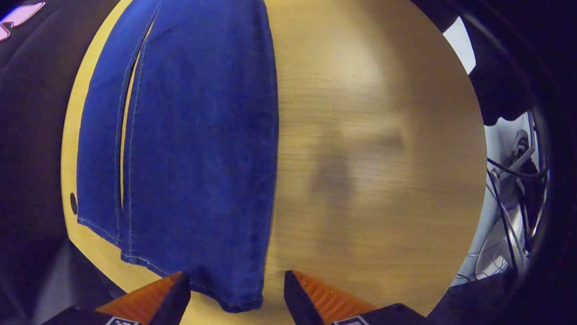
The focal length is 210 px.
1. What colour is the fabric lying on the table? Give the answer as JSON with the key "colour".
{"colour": "blue"}
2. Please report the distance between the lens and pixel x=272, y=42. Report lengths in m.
Approx. 0.135 metres.
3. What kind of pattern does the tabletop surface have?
Wood grain
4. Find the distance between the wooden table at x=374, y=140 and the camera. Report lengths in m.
Approx. 0.116 metres.
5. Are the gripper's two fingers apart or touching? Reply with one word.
Apart
